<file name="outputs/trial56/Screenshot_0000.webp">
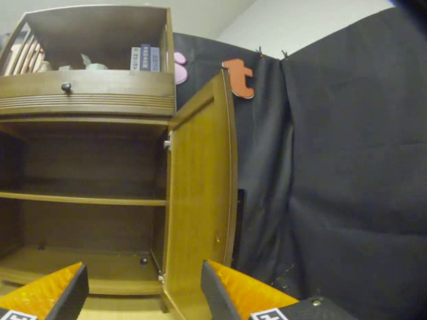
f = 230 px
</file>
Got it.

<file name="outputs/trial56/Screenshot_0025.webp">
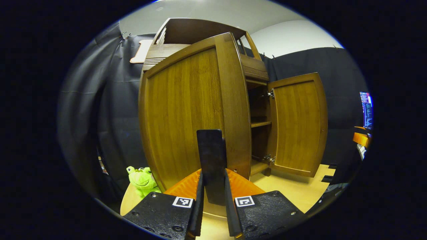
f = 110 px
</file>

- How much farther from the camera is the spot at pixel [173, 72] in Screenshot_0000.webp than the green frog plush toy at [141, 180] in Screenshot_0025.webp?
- 12.3 inches.
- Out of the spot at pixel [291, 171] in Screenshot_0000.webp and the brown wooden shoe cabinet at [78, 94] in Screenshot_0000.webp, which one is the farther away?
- The spot at pixel [291, 171] in Screenshot_0000.webp.
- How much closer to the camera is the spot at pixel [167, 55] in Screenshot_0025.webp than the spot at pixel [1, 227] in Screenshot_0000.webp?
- 6.8 inches.
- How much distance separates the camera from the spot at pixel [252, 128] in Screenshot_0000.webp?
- Approx. 46.1 inches.
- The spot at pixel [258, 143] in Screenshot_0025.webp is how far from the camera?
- Approx. 22.7 inches.
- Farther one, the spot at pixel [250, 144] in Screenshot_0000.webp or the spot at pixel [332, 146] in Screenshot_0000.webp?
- The spot at pixel [250, 144] in Screenshot_0000.webp.
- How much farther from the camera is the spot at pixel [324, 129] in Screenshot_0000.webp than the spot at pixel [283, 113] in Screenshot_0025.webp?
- 25.0 inches.
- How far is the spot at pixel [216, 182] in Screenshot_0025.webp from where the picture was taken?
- Approx. 4.3 inches.
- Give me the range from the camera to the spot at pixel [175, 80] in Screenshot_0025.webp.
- Approx. 7.0 inches.
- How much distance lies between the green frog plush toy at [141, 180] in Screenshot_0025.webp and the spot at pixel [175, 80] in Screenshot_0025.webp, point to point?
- Approx. 16.7 inches.
